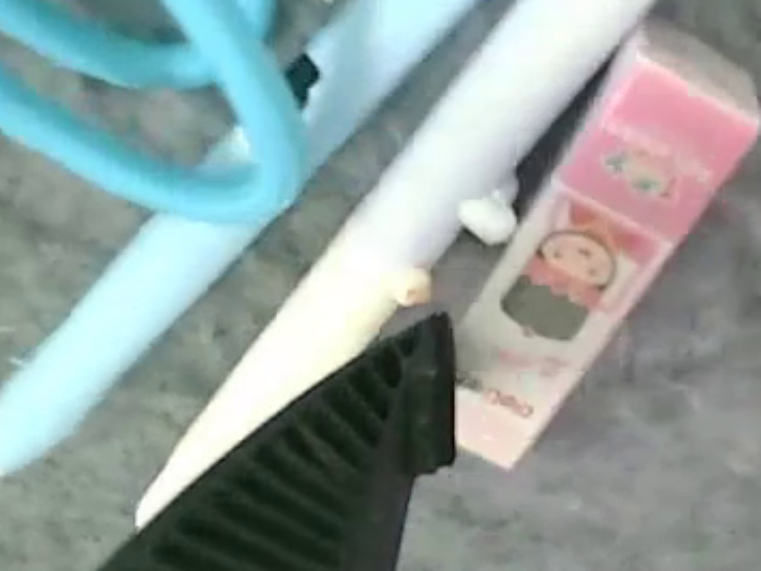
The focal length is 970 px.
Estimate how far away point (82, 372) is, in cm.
13.6
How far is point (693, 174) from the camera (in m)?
0.12
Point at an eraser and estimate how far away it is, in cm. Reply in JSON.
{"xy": [616, 230], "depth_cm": 12.0}
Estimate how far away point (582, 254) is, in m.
0.12
